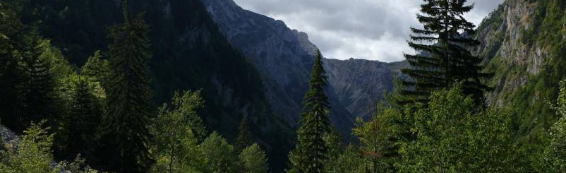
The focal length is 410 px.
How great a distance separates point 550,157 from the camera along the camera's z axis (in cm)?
1669

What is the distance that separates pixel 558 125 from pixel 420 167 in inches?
270

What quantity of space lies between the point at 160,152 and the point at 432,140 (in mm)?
32123

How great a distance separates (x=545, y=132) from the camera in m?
18.7

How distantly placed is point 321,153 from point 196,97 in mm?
17958

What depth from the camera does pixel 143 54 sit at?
41.5 metres

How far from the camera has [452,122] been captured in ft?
56.0

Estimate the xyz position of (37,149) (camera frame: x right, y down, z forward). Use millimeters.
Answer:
(-11266, 2889, 19407)

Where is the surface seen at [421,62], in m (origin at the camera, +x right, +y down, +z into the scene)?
(9.18, -1.59, 26.81)

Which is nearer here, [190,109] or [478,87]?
[478,87]

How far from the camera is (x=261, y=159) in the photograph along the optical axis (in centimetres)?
7741

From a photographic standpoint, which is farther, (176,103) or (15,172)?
(176,103)

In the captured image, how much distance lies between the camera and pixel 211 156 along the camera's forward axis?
234 ft

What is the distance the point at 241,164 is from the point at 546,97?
62.6 metres

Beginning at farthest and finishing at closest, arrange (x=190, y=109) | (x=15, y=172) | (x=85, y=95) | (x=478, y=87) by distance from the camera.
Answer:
(x=85, y=95) > (x=190, y=109) > (x=478, y=87) > (x=15, y=172)

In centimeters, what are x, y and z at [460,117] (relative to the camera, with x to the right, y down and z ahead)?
(761, 133, 1727)

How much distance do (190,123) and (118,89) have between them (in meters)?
8.04

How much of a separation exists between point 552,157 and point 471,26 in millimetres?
11440

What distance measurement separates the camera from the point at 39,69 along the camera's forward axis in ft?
169

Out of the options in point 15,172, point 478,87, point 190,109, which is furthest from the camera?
point 190,109

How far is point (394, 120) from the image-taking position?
29.2 m

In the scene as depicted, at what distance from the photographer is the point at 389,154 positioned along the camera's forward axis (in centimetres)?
2982

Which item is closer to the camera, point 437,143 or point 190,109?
point 437,143
